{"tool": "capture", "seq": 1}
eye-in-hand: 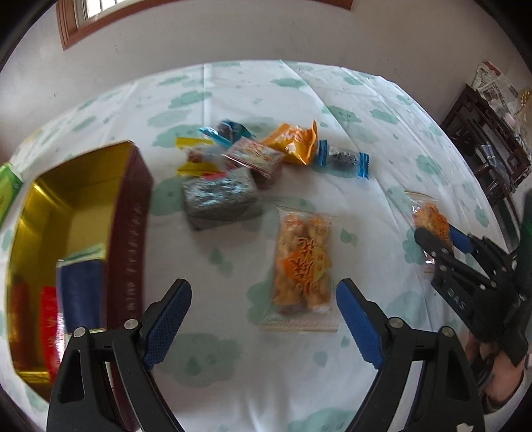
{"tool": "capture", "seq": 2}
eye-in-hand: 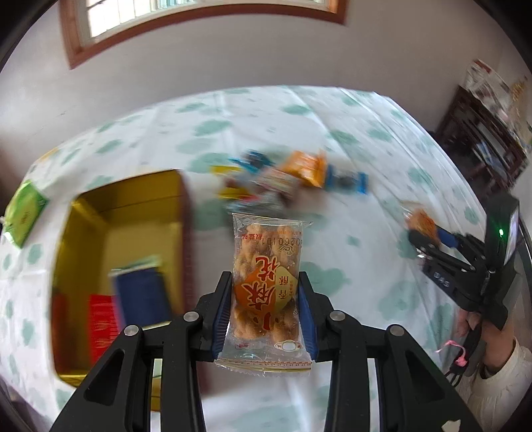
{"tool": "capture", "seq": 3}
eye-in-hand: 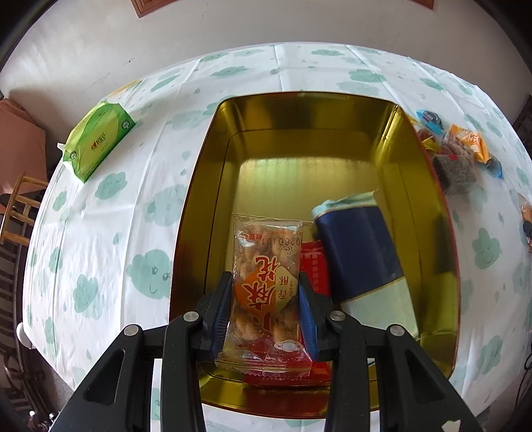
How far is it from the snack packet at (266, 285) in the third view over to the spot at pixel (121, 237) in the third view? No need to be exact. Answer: Around 7 inches.
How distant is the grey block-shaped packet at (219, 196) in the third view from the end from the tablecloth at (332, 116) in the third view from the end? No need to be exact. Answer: The distance is about 9 inches.
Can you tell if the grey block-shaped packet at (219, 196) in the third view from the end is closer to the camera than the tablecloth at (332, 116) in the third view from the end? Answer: Yes.
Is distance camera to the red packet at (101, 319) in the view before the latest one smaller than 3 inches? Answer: No.
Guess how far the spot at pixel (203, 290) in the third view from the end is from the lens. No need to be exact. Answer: Roughly 6 inches from the viewpoint.
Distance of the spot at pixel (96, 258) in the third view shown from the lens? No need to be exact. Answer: Its depth is about 7 inches.
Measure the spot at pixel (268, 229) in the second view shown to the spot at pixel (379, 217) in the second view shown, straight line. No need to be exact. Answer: Somewhere around 8 inches.
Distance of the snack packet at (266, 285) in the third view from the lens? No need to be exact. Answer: It's about 4 inches away.
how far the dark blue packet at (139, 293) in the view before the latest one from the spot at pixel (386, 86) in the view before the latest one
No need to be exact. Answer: About 68 inches, straight-line.
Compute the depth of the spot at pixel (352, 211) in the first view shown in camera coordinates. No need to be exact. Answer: Estimated at 7 inches.
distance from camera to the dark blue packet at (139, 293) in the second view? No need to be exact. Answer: Roughly 6 inches from the viewpoint.
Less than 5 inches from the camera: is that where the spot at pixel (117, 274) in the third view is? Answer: No.
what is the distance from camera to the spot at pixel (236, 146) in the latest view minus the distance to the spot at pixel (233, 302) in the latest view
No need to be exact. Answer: The gap is 4 inches.
